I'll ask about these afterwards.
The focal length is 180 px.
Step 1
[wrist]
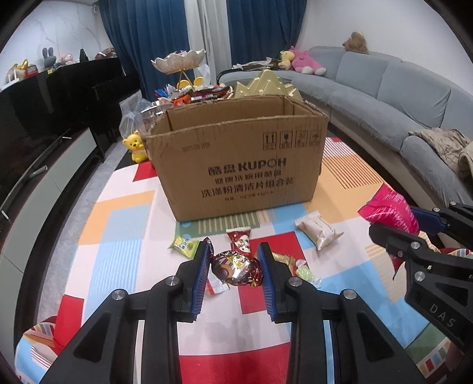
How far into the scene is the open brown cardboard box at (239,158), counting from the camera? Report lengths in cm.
22.4 cm

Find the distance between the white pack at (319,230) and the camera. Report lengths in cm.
22.6 cm

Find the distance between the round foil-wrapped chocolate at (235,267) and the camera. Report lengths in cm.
10.2 cm

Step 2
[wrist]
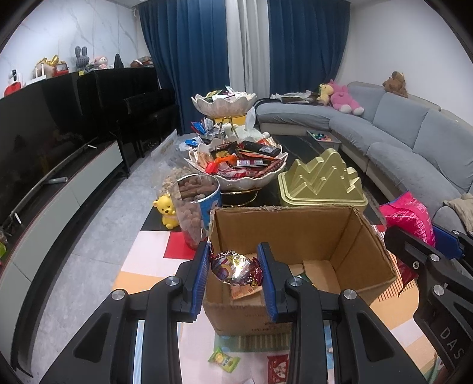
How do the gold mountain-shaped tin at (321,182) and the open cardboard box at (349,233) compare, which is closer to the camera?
the open cardboard box

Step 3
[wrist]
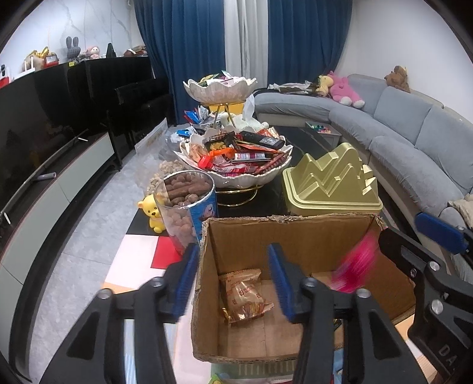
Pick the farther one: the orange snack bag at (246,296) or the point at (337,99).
the point at (337,99)

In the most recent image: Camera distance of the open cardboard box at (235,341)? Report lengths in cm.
19.8 cm

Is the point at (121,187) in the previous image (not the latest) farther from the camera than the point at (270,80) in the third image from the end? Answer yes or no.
yes

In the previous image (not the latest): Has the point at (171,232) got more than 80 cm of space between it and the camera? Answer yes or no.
no

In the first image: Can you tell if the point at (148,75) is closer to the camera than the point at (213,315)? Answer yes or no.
no

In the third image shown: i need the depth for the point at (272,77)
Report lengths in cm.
209.6 cm

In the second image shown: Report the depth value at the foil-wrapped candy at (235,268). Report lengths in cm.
10.6 cm

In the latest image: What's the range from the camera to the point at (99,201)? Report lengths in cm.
110.3 cm

